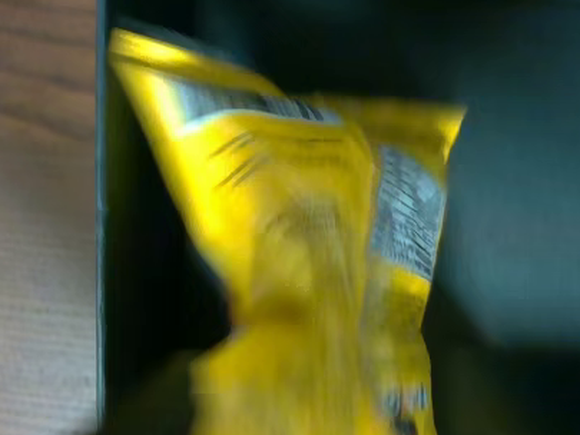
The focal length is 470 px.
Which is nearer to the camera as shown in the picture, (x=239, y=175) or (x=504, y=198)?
(x=239, y=175)

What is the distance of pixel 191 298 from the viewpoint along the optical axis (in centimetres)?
20.0

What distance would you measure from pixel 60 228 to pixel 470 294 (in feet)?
0.579

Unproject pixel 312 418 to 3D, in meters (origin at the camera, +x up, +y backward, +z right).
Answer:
(-0.041, -0.095, 0.005)

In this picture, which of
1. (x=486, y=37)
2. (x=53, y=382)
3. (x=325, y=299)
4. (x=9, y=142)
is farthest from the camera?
(x=53, y=382)

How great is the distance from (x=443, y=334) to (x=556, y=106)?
10.4 cm

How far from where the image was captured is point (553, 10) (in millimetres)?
169

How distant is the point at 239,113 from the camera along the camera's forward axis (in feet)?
0.374

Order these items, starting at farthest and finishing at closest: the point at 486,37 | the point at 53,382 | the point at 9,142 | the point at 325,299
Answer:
the point at 53,382, the point at 9,142, the point at 486,37, the point at 325,299

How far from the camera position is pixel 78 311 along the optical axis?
0.210 meters

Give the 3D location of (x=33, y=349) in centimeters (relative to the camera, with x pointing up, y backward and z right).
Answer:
(-5.9, -21.5, -11.5)

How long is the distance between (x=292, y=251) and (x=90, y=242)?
0.124 meters

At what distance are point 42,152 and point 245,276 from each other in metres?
0.130

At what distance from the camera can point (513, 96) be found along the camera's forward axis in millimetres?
177

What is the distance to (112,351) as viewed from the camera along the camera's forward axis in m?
0.134

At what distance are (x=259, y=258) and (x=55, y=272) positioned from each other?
0.134m

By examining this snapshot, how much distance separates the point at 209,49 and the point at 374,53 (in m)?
0.064

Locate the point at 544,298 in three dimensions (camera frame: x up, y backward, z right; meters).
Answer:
(-0.035, -0.191, 0.109)

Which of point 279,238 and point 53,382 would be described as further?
point 53,382

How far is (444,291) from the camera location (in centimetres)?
19.4

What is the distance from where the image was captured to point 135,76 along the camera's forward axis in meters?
0.114

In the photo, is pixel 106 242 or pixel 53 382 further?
pixel 53 382

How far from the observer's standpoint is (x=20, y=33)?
0.618 ft
